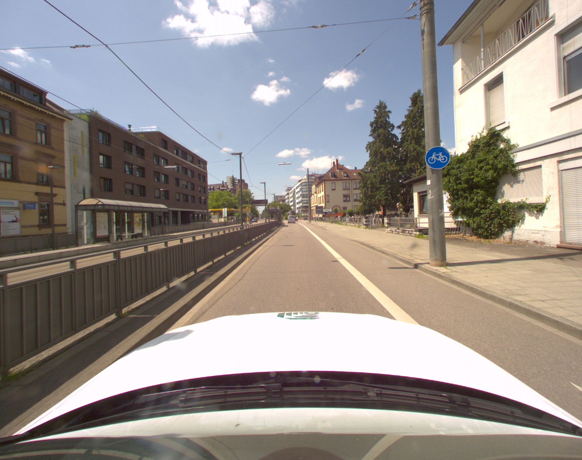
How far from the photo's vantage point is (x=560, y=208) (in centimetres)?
803

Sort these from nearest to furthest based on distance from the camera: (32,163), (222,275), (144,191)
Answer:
(222,275) → (32,163) → (144,191)

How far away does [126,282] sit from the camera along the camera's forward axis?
158 inches

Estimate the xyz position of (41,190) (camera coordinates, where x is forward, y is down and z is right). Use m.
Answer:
(24.15, -3.63, -23.27)

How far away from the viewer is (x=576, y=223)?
302 inches

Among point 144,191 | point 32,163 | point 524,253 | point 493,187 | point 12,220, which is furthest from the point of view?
point 144,191

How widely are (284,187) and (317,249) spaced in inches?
1873

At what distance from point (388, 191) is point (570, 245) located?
951 inches

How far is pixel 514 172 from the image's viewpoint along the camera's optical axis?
31.0 ft

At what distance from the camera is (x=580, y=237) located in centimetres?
757

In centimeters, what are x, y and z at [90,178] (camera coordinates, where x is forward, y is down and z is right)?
(2997, -593, -2330)

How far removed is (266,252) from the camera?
10961 millimetres

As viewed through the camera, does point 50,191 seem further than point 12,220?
Yes

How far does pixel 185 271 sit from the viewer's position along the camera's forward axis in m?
6.00

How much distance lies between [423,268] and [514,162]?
21.2 ft

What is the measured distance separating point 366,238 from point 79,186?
31.1 metres

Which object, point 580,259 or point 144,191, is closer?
point 580,259

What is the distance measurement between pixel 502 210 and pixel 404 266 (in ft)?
19.8

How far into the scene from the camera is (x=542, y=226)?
8667 mm

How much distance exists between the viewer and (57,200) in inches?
1016

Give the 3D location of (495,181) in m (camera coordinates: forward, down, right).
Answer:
(10.48, -2.00, 8.49)

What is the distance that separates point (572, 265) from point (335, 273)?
5533 millimetres

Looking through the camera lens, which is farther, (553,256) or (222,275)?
(553,256)
